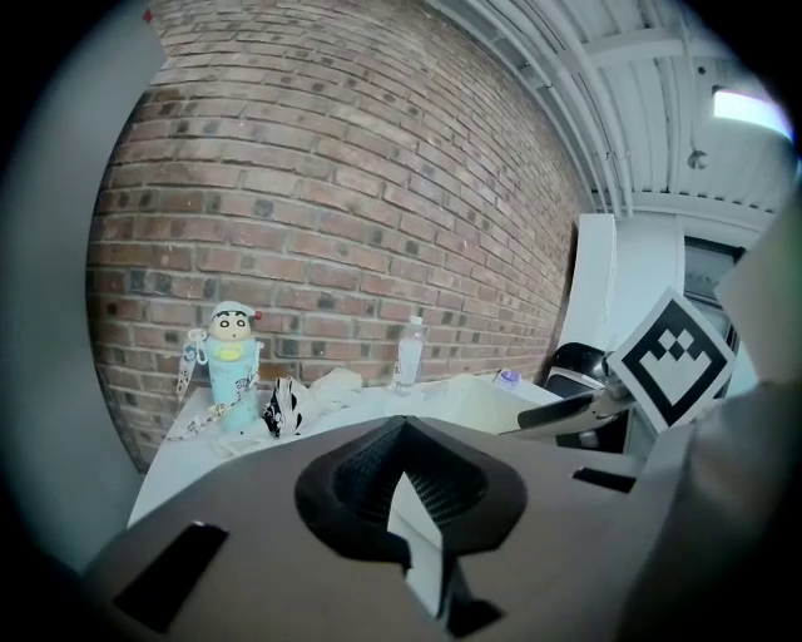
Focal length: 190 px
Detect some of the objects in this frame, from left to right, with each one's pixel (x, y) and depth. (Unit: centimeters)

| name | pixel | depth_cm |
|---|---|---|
| crumpled white plastic bag | [292, 406] | 28.4 |
| clear plastic bottle | [407, 363] | 49.2 |

